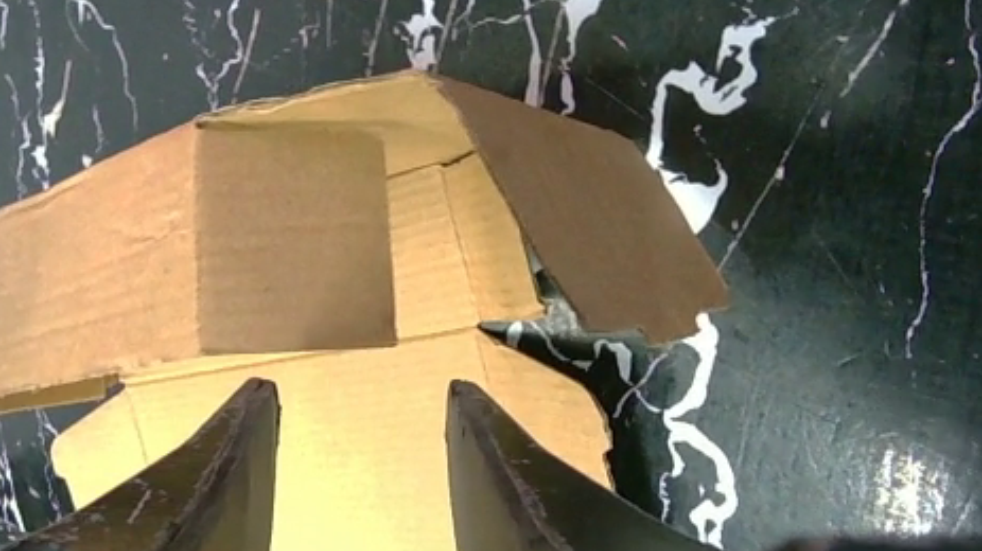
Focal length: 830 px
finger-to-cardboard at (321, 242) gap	35 mm
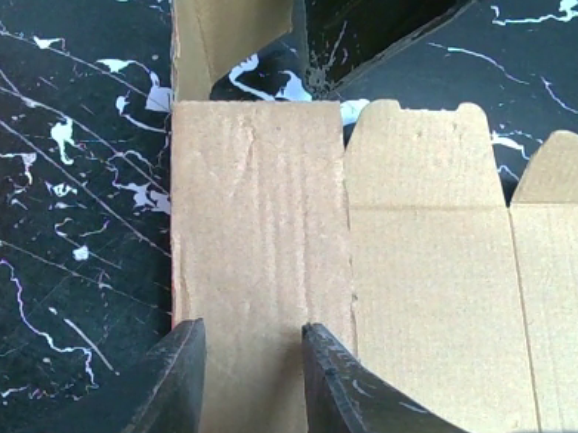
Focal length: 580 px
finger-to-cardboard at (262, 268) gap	20 mm
